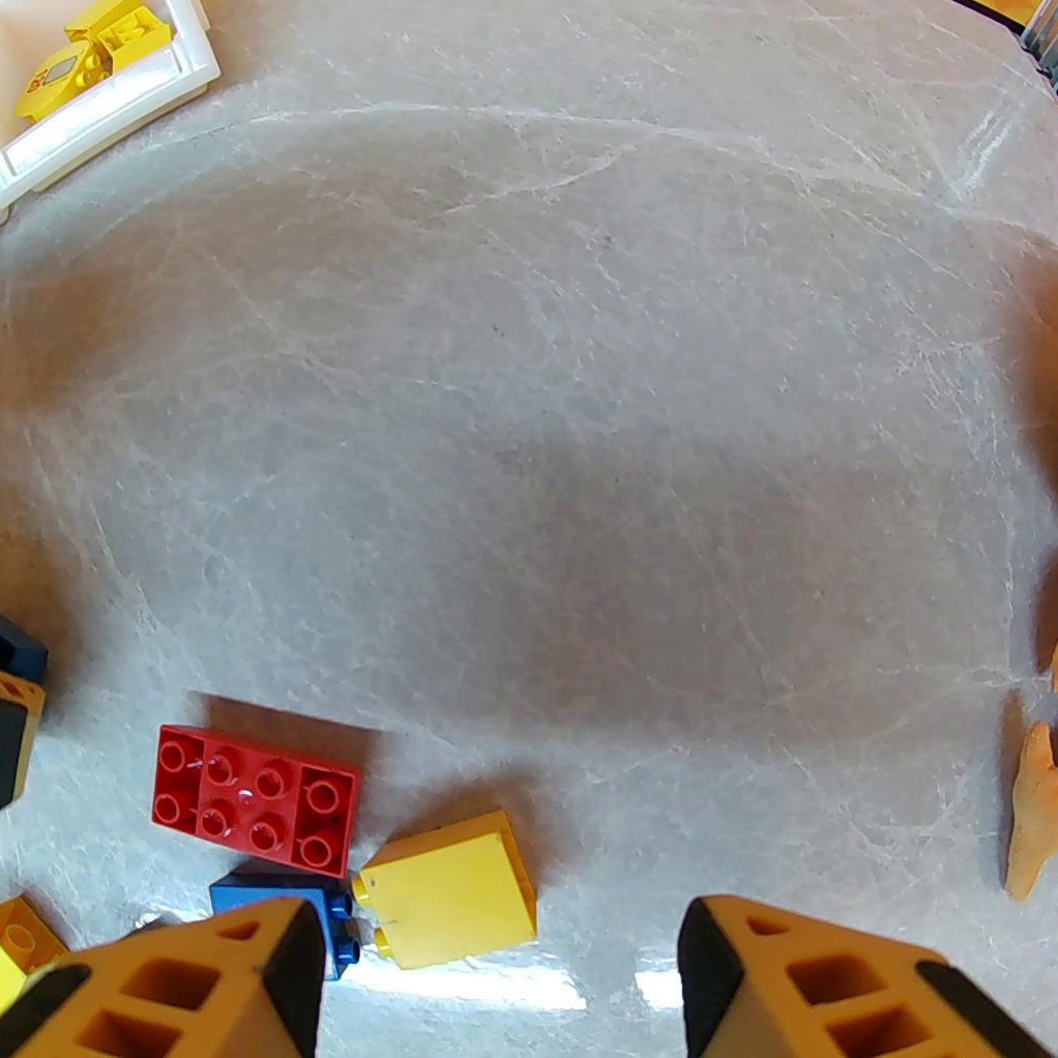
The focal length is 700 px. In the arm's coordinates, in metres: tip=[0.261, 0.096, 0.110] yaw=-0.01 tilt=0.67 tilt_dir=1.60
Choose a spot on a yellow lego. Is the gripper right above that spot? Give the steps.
Yellow lego: at (448, 887)
Going straight down, the gripper lands at: (503, 806)
Gap right in the picture ~ -0.014 m
Gap up in the picture ~ -0.018 m
Picture right, in the arm's axes = (cos(yaw), sin(yaw)) = (cos(-0.01), sin(-0.01)) = (1.000, -0.010)
Picture up, in the arm's axes = (-sin(yaw), cos(yaw)) = (0.010, 1.000)
Move = gap right * picture right + gap up * picture up = -0.014 * (1.000, -0.010) + (-0.018) * (0.010, 1.000) = (-0.014, -0.018) m
Target = tip + move = (0.261, 0.096) + (-0.014, -0.018) = (0.247, 0.078) m
Length of the move = sqrt((-0.014)**2 + (-0.018)**2) = 0.023 m
Lined up (within 0.02 m)? 0.023 >= 0.02, so no
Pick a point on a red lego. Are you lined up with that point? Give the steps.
Red lego: at (254, 799)
Going straight down, the gripper lands at: (503, 806)
Gap right in the picture ~ -0.070 m
Gap up in the picture ~ 0.001 m
Picture right, in the arm's axes = (cos(yaw), sin(yaw)) = (cos(-0.01), sin(-0.01)) = (1.000, -0.010)
Picture up, in the arm's axes = (-sin(yaw), cos(yaw)) = (0.010, 1.000)
Move = gap right * picture right + gap up * picture up = -0.070 * (1.000, -0.010) + 0.001 * (0.010, 1.000) = (-0.070, 0.002) m
Target = tip + move = (0.261, 0.096) + (-0.070, 0.002) = (0.191, 0.098) m
Length of the move = sqrt((-0.070)**2 + 0.002**2) = 0.070 m
Lined up (within 0.02 m)? 0.070 >= 0.02, so no
